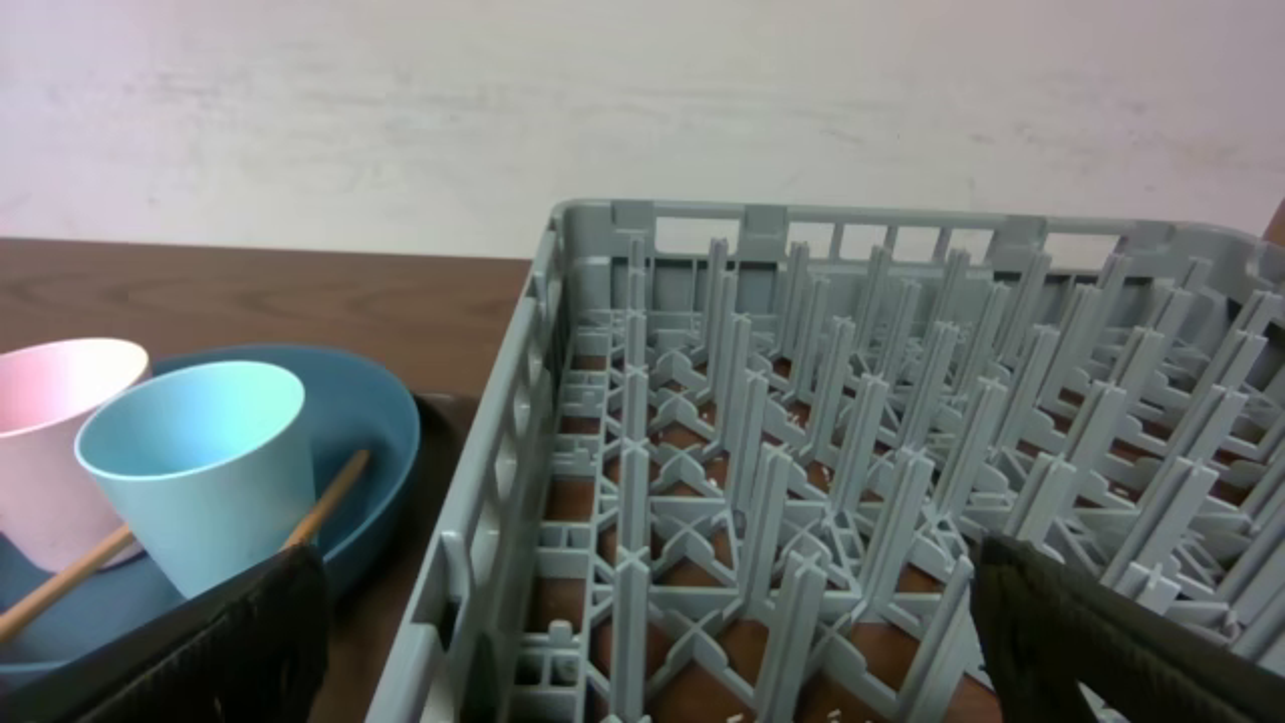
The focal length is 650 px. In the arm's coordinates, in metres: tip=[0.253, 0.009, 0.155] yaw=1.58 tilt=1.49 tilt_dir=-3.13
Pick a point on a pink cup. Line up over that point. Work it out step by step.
Pink cup: at (65, 374)
Where the gripper would land: below the picture
Offset right in the picture ≈ -0.260 m
Offset up in the picture ≈ 0.183 m
Picture right, in the arm's axes = (cos(yaw), sin(yaw)) = (cos(1.58), sin(1.58)) = (-0.009, 1.000)
Picture up, in the arm's axes = (-sin(yaw), cos(yaw)) = (-1.000, -0.009)
Move = offset right × picture right + offset up × picture up = -0.260 × (-0.009, 1.000) + 0.183 × (-1.000, -0.009) = (-0.181, -0.262) m
New position = tip + move = (0.253, 0.009) + (-0.181, -0.262) = (0.072, -0.253) m
Distance to move = √((-0.181)² + (-0.262)²) = 0.318 m
Lined up before moving (within 0.02 m)? 0.318 ≥ 0.02, so no
